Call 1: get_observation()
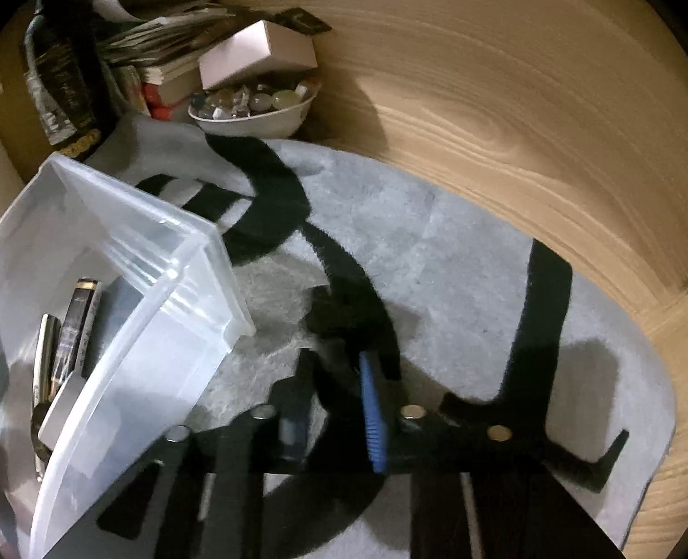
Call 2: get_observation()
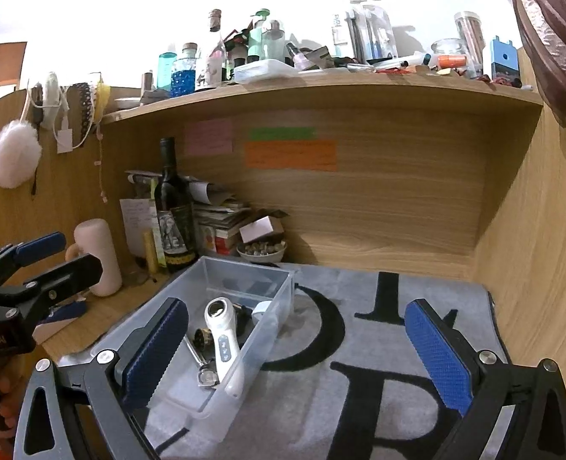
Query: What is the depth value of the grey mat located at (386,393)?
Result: 9.5 inches
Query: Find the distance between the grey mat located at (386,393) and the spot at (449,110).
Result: 18.6 inches
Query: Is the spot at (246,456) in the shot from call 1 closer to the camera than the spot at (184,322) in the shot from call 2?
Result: yep
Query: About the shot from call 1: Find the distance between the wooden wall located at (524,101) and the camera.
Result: 5.8 inches
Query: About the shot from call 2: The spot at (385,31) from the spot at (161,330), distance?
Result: 21.4 inches
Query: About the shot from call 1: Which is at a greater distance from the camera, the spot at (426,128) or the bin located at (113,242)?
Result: the spot at (426,128)
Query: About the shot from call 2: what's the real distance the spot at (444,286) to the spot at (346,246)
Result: 9.1 inches
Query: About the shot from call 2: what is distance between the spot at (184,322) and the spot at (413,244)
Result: 20.3 inches
